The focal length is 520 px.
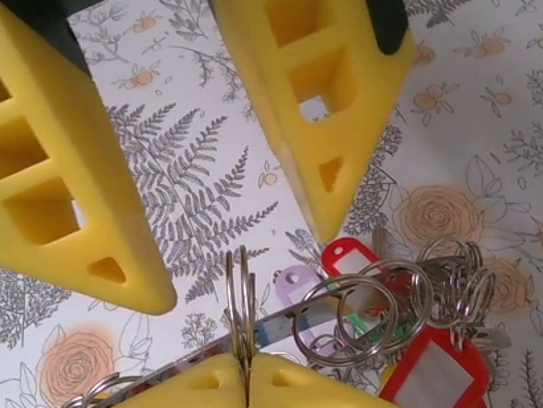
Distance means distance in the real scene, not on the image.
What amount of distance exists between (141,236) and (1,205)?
26 millimetres

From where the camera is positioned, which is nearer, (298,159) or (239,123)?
(298,159)

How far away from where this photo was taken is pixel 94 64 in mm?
362

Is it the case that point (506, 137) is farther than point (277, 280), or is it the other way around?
point (506, 137)

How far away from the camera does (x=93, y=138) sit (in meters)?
0.10

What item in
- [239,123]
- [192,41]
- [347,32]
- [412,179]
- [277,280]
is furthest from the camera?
[192,41]

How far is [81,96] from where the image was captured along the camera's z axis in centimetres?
10.5

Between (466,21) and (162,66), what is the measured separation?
203 mm

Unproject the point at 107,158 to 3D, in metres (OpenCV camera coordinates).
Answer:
(-0.033, -0.009, 0.102)

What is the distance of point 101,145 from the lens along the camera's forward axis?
0.10m

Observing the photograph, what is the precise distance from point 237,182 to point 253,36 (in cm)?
21.5

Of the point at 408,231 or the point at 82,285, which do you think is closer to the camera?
the point at 82,285

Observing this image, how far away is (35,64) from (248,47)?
35 millimetres

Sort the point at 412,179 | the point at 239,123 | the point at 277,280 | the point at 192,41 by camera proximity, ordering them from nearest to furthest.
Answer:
the point at 277,280 < the point at 412,179 < the point at 239,123 < the point at 192,41

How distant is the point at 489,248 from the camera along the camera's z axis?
0.836 ft

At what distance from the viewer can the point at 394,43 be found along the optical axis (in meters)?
0.09

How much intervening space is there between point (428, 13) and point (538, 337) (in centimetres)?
21.5

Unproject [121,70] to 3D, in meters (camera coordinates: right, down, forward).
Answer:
(-0.106, -0.094, 0.355)

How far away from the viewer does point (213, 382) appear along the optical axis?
0.08m

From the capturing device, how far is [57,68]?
0.312 ft

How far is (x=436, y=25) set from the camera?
33.7cm

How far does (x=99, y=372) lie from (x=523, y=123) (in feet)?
0.85

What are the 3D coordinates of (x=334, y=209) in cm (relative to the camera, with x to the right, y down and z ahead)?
(1.1, 0.1, 9.2)
